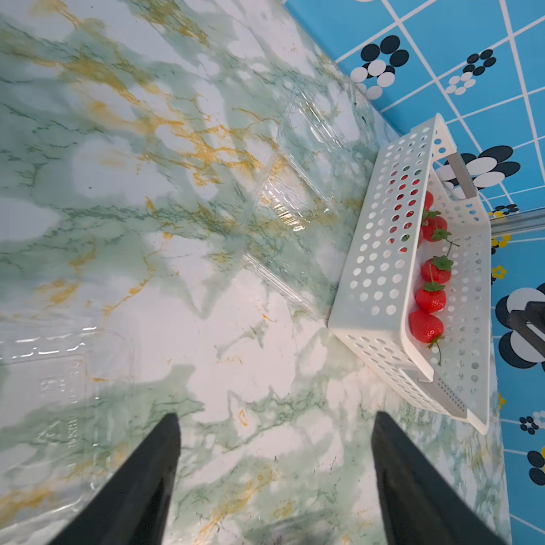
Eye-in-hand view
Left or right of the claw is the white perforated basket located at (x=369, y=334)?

right

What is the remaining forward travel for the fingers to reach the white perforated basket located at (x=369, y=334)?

14.4 cm

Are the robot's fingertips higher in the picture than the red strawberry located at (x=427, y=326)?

no

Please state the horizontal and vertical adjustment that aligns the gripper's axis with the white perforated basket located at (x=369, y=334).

right: 8.5 cm / down: 8.6 cm

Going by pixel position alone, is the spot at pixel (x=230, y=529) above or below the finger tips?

below

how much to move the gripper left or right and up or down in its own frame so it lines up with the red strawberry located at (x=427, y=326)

right: 20.4 cm / down: 16.8 cm

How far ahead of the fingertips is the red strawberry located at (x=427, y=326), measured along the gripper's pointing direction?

25.5 cm

